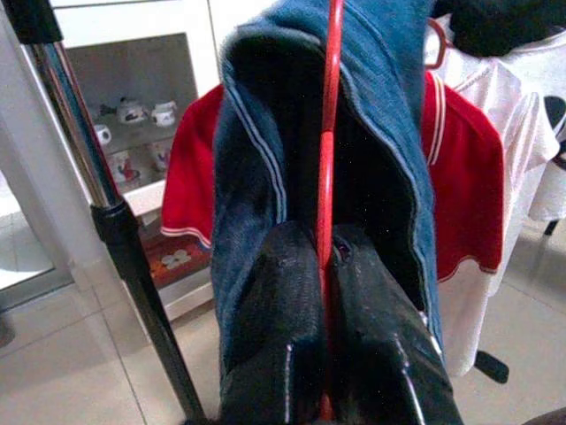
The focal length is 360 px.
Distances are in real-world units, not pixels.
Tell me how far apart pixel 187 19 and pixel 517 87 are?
64.4cm

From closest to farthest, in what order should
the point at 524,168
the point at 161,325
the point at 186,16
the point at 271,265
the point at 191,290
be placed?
the point at 271,265
the point at 161,325
the point at 524,168
the point at 186,16
the point at 191,290

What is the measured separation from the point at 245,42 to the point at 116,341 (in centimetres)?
111.2

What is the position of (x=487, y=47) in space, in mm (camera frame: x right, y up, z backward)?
(280, 231, -487)

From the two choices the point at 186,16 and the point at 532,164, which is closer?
the point at 532,164

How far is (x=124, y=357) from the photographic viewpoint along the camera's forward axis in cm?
96.8

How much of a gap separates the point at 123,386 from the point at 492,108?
1.018 m

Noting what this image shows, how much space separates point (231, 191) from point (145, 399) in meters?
0.958

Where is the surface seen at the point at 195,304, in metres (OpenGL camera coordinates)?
(-0.271, -0.270, -1.050)

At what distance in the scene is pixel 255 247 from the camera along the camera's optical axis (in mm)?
113

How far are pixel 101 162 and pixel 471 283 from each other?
0.622m

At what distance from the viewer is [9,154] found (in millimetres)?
949

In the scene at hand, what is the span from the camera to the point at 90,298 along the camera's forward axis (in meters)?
1.134

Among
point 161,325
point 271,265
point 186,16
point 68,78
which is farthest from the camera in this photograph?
point 186,16

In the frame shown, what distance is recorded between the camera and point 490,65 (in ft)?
1.608

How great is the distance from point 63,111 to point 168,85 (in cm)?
67.2

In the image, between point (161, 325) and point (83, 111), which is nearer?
point (83, 111)

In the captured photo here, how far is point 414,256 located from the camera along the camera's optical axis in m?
0.096

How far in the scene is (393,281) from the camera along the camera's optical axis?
0.226ft

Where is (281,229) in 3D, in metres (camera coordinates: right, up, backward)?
(-0.001, -0.004, -0.085)

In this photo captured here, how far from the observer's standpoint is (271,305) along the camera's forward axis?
2.45 inches

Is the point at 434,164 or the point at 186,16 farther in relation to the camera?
the point at 186,16

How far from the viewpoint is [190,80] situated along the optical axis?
2.711 ft
